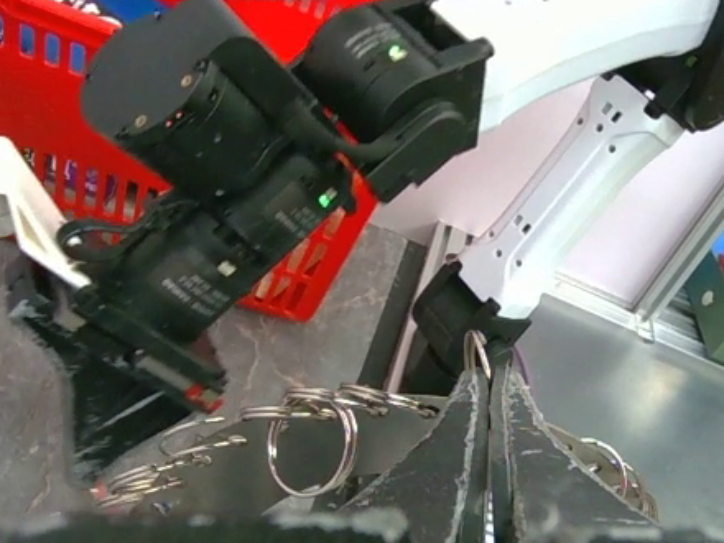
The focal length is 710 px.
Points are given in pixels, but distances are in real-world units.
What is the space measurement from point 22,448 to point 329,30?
0.358m

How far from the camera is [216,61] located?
279 millimetres

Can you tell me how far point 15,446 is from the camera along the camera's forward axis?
1.714 feet

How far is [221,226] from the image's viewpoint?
0.341 meters

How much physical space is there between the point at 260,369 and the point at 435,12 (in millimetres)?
371

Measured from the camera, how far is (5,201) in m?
0.312

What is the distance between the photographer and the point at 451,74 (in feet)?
1.077

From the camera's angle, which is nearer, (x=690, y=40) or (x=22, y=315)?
(x=22, y=315)

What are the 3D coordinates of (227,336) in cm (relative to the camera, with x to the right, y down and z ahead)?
(-11.3, 5.7, 65.4)

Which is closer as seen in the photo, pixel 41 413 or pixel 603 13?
pixel 603 13

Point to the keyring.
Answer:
(275, 456)

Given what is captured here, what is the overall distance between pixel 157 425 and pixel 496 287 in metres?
0.263

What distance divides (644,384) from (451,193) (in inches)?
12.94

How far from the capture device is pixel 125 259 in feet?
1.137

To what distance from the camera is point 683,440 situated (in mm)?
732

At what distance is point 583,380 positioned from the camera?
2.485 ft

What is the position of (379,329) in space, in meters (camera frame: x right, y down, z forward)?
(0.020, 0.059, 0.722)

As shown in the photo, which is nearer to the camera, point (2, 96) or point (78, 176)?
point (2, 96)
